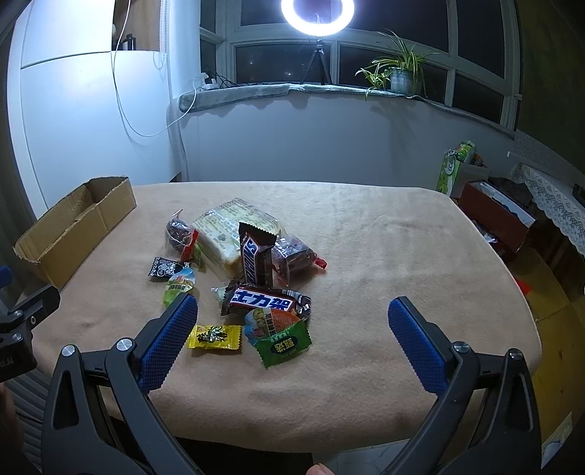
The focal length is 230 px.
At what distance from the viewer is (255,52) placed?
1162 millimetres

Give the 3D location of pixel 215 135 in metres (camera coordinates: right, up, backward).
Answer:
(-0.294, 0.388, -0.786)

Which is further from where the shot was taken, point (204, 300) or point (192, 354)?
point (204, 300)

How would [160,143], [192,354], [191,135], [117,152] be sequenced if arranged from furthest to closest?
[191,135] → [160,143] → [117,152] → [192,354]

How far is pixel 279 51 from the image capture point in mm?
1159

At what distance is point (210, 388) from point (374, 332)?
155mm

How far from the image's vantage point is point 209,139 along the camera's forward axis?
0.797 m

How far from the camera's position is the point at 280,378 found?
0.537 feet

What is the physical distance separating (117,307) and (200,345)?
126 millimetres

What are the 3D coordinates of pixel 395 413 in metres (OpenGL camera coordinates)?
(0.082, -0.142, -0.131)

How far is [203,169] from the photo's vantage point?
86.9 cm

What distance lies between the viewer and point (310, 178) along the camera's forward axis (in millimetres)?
875

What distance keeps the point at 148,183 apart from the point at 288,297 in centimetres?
70.8

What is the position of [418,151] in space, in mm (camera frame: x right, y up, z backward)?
(508, 345, -786)

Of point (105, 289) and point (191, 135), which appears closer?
point (105, 289)

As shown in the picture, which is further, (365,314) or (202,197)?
(202,197)

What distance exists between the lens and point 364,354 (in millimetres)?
179

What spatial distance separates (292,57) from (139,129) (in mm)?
1156

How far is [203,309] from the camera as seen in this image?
0.709ft

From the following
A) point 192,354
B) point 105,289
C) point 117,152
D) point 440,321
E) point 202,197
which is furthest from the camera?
point 117,152

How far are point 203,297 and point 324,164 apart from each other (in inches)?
28.86

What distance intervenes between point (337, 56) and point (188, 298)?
1.628 m

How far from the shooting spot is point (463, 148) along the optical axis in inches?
27.44
